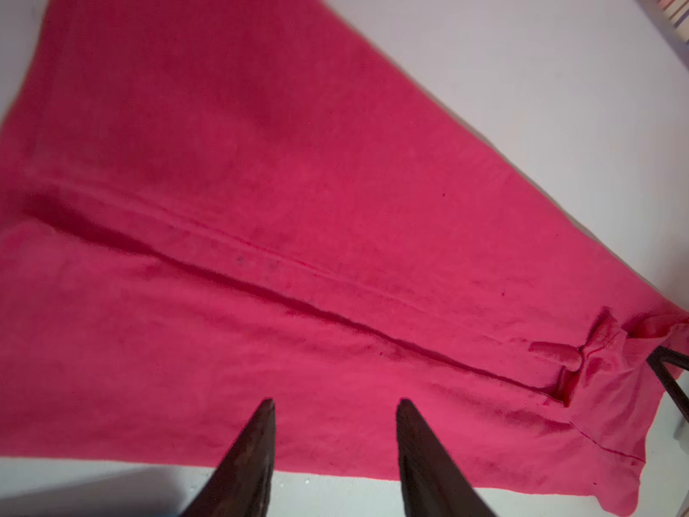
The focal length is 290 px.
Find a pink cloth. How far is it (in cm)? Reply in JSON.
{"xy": [243, 227], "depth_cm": 15.7}
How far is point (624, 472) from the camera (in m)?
0.389
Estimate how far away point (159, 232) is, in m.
0.144
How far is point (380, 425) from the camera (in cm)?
22.3
